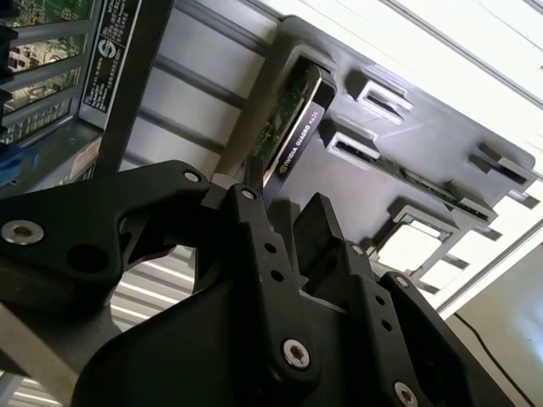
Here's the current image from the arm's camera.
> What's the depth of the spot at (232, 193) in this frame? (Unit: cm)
11.2 cm.
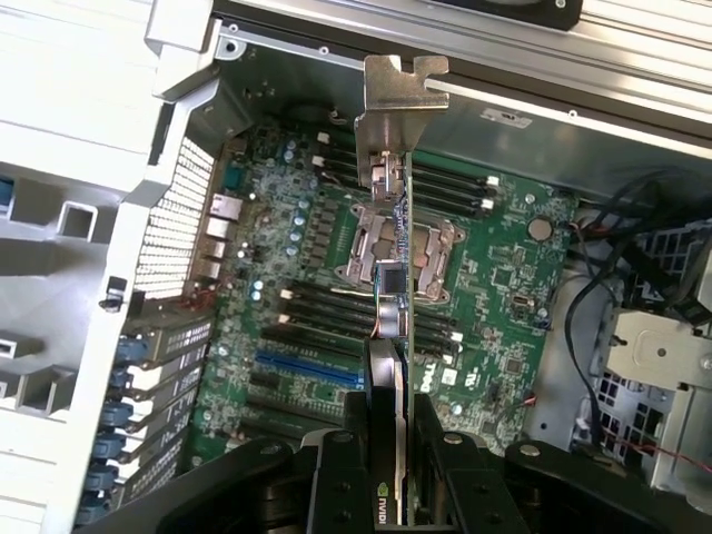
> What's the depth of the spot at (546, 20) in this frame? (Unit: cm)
39.3 cm.
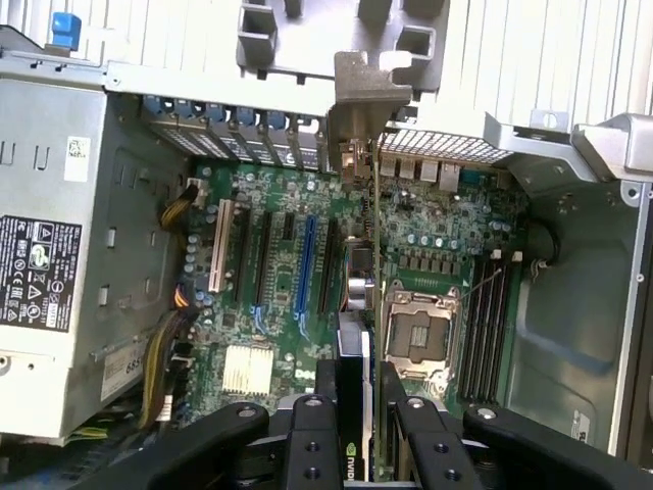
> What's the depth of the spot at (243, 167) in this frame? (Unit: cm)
38.1 cm.
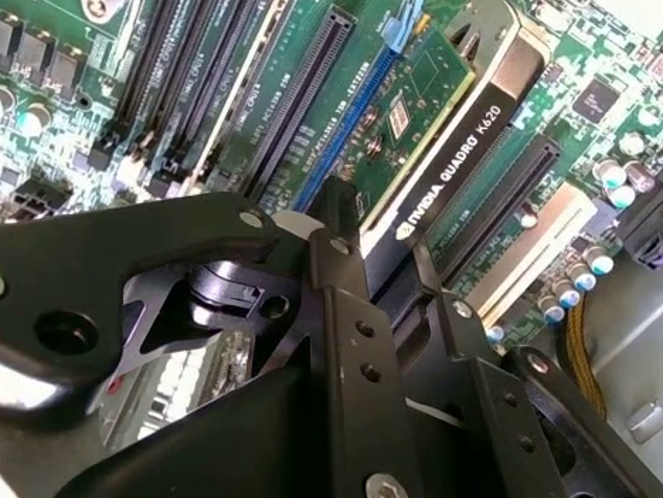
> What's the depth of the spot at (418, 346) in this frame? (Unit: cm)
12.1 cm.
